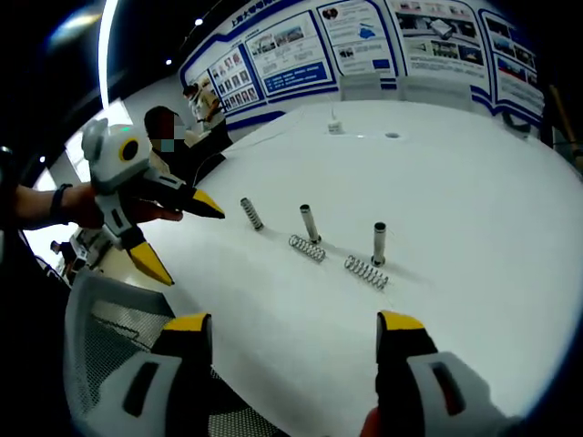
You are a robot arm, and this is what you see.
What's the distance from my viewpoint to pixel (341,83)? That's 158.6 cm.
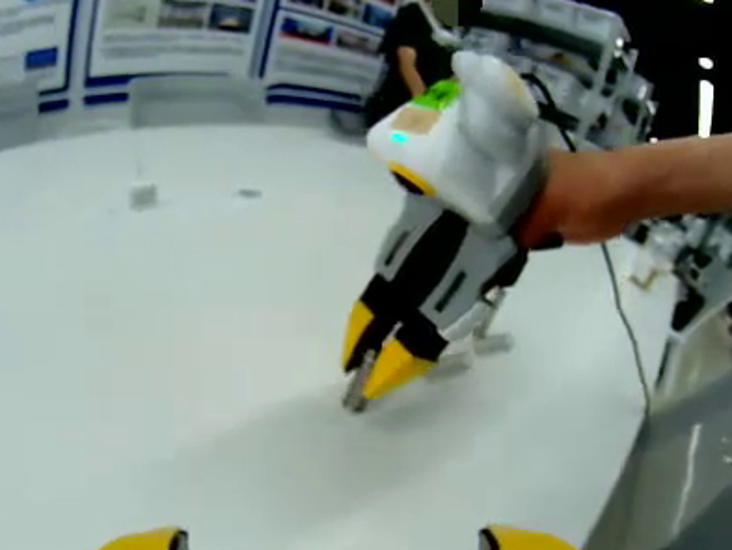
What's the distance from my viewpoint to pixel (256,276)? That's 39.0 cm.
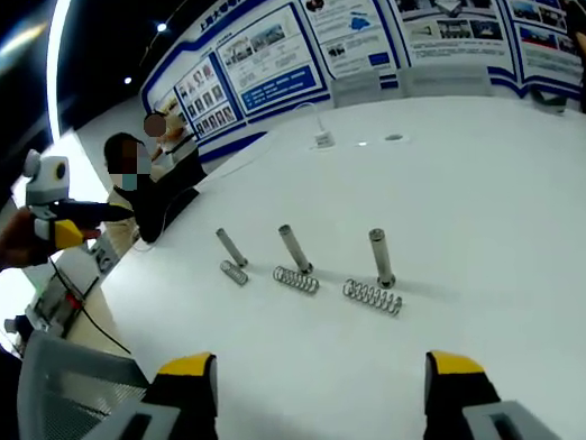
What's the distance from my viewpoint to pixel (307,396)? That's 13.6 cm.
